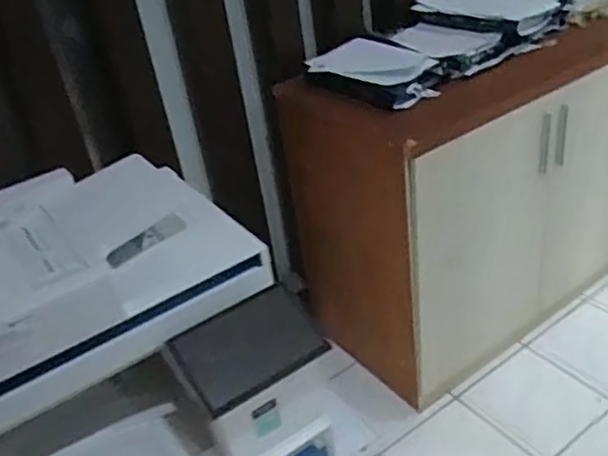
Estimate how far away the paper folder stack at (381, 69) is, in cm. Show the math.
Endpoints: (314, 57), (439, 94)
Real size: about 34.0 cm
Size in the image = sqrt((439 - 314)^2 + (94 - 57)^2) = 130 px
Focal length: about 640 px
Distance = focal length * real size / size in the image = 640 * 34.0 / 130 = 167.4 cm
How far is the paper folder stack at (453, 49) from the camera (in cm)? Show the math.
Endpoints: (389, 37), (497, 52)
Real size: about 29.6 cm
Size in the image = sqrt((497 - 389)^2 + (52 - 37)^2) = 109 px
Distance = focal length * real size / size in the image = 640 * 29.6 / 109 = 173.8 cm
